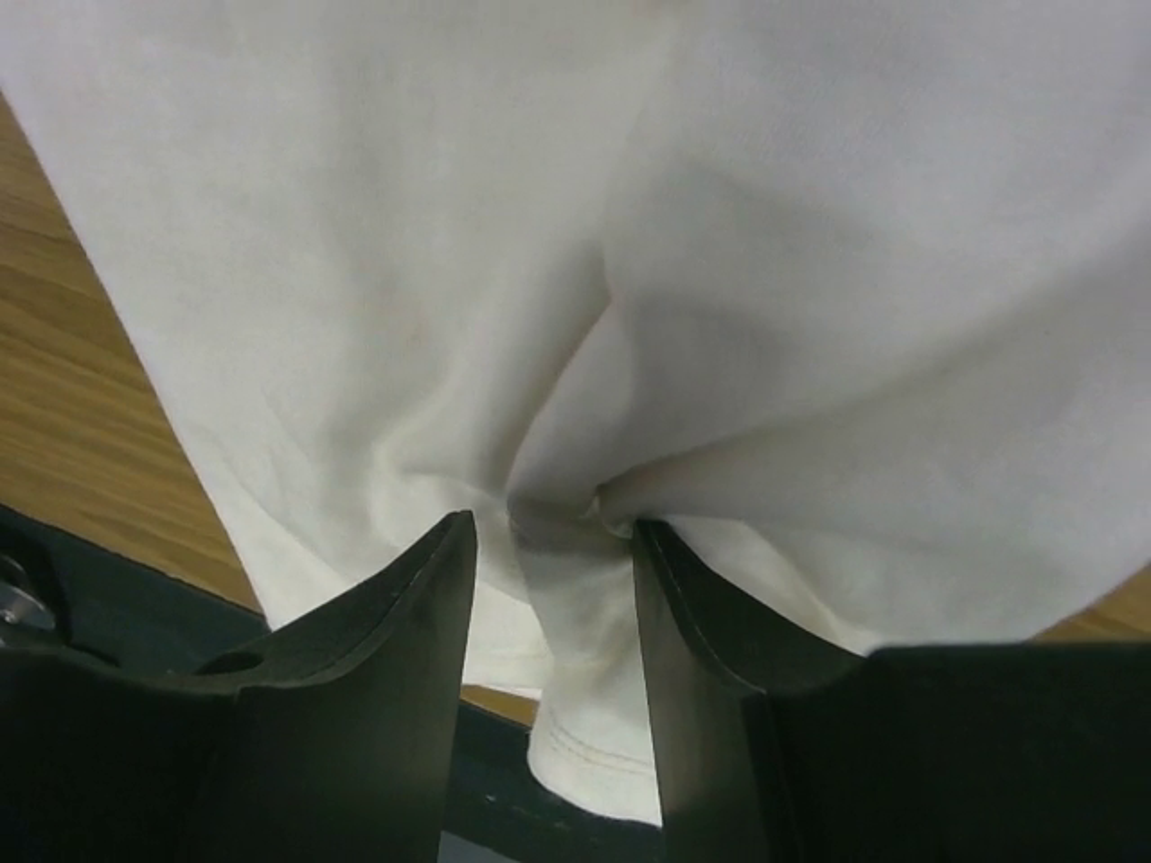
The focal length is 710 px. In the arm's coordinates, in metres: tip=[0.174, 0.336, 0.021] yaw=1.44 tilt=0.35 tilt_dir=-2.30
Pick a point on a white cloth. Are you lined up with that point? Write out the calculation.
White cloth: pixel (774, 277)
Where the gripper would land: (551, 528)
Gap right in the image ~ 0.035 m
Gap up in the image ~ 0.060 m
Image right, in the arm's axes = (cos(yaw), sin(yaw)) = (cos(1.44), sin(1.44)) = (0.130, 0.991)
Image up, in the arm's axes = (-sin(yaw), cos(yaw)) = (-0.991, 0.130)
Move = gap right * image right + gap up * image up = 0.035 * (0.130, 0.991) + 0.060 * (-0.991, 0.130) = (-0.055, 0.042) m
New position = tip + move = (0.174, 0.336) + (-0.055, 0.042) = (0.119, 0.378) m
Length of the move = sqrt((-0.055)**2 + 0.042**2) = 0.069 m
Lined up (within 0.02 m)? 0.069 >= 0.02, so no
